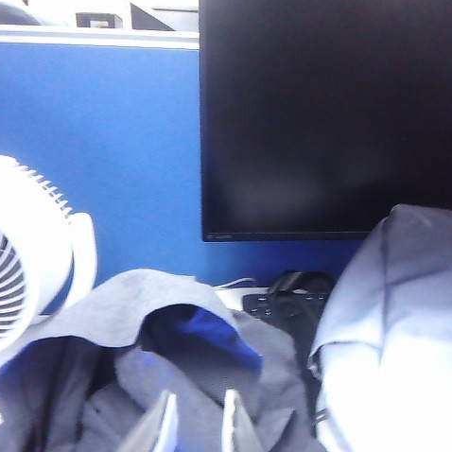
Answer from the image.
How much more must the gripper move forward for its fingers to be level with the white fan at pixel (8, 241)? Measure in centimetres. Roughly is fine.
=> ~31 centimeters
State the lateral offset of the white fan at pixel (8, 241) with respect to the gripper tips. Measure in centimetres. Roughly is fine.
=> Left by 23 centimeters
